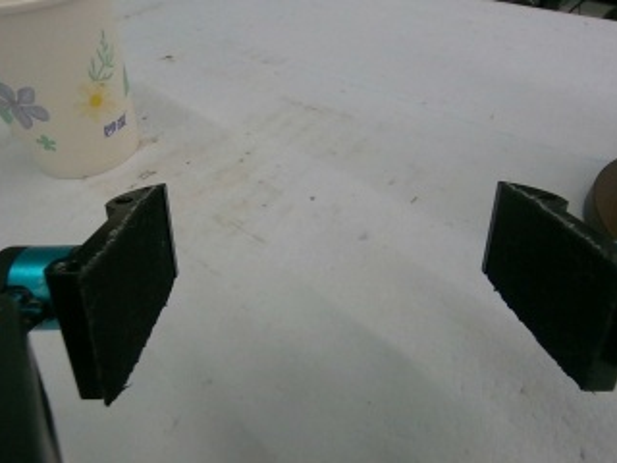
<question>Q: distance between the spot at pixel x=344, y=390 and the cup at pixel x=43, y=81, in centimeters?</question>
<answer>16.4 centimeters</answer>
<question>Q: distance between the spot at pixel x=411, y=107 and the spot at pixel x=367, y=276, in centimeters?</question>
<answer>13.0 centimeters</answer>
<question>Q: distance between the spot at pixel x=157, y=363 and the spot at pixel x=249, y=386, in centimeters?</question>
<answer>3.1 centimeters</answer>
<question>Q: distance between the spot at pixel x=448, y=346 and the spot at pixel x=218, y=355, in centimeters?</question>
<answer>7.3 centimeters</answer>
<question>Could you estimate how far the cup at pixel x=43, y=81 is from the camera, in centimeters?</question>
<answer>16.4 centimeters</answer>
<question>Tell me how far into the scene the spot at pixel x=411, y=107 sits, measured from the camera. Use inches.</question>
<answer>9.5 inches</answer>
